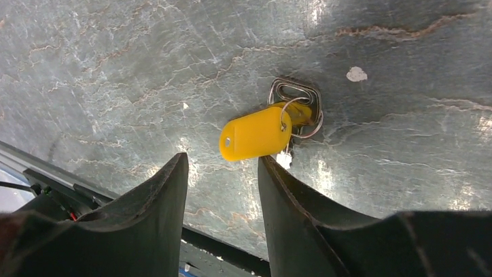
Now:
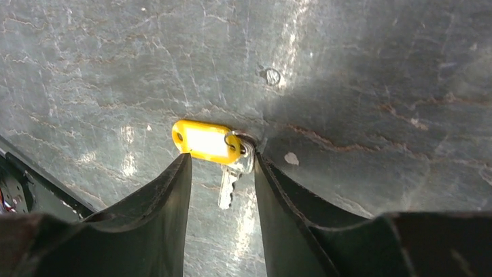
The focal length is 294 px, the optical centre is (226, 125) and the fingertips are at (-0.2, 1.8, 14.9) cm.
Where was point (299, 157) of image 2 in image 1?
[365, 68]
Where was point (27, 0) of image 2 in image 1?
[39, 23]
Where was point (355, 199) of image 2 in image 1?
[462, 95]
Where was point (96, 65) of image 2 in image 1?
[115, 60]
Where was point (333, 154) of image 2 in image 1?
[411, 44]
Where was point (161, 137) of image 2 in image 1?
[200, 110]
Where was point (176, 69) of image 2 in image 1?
[191, 24]
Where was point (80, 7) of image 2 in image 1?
[82, 5]
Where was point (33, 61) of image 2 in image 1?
[64, 83]
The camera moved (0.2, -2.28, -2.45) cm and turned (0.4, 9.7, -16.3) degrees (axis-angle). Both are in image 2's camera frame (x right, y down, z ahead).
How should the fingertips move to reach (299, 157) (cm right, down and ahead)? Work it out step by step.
In image 1: (365, 68)
Lens distortion: small
With the camera's turn undone = (365, 68) rotated by (-0.4, -9.7, 16.3) degrees = (318, 106)
Shift in y = 106 - 157 = -51 px
Pixels from centre = 106 - 125 = -19 px
Depth = (focal length · move down - pixels from centre · move ahead) / shift = (294 · (-2.28) - (-19) · (-2.45)) / (-51) = (-670.32 - 46.55) / (-51) = -716.87 / (-51) = 14.1 cm
Right of the camera = (x - centre x) · depth / focal length = (299 - 226) · 14.1 / 294 = 3.5 cm
Down from the camera = (y - centre y) · depth / focal length = (157 - 125) · 14.1 / 294 = 1.5 cm
Offset = (right, down, depth) - fingertips = (3.5, 1.5, 14.1) - (-0.2, 1.8, 14.9) = (3.7, -0.3, -0.8) cm
Would the fingertips close on that exact spot? maybe
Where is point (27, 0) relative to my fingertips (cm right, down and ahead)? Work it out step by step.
In image 1: (39, 23)
Lens distortion: small
With the camera's turn undone = (39, 23) rotated by (-0.4, -9.7, 16.3) degrees = (4, -49)
Shift in y = -49 - 0 = -49 px
Pixels from centre = -49 - 125 = -174 px
Depth = (focal length · move down - pixels from centre · move ahead) / shift = (294 · (-2.28) - (-174) · (-2.45)) / (-49) = (-670.32 - 426.3) / (-49) = -1096.62 / (-49) = 22.4 cm
Right of the camera ≈ -15.4 cm
Down from the camera ≈ -9.7 cm
Offset = (right, down, depth) - fingertips = (-15.4, -9.7, 22.4) - (-0.2, 1.8, 14.9) = (-15.2, -11.5, 7.5) cm
Would the fingertips close on that exact spot? no
